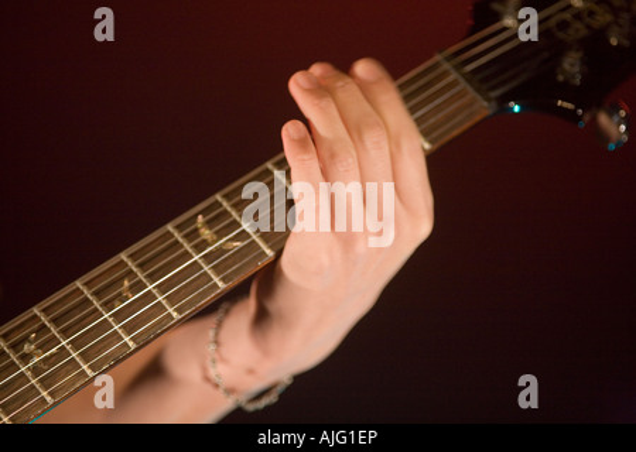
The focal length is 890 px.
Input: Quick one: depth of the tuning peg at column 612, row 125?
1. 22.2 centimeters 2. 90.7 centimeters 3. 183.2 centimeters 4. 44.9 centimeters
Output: 4
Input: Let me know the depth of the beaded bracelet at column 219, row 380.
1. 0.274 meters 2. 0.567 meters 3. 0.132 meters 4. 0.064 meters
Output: 2
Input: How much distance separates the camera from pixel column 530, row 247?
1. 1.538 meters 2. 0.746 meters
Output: 2
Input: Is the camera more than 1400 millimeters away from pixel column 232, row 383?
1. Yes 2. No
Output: 2
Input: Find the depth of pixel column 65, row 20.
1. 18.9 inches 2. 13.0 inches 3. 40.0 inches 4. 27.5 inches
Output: 4
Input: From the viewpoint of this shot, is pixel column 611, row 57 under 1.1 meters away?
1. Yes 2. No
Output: 1
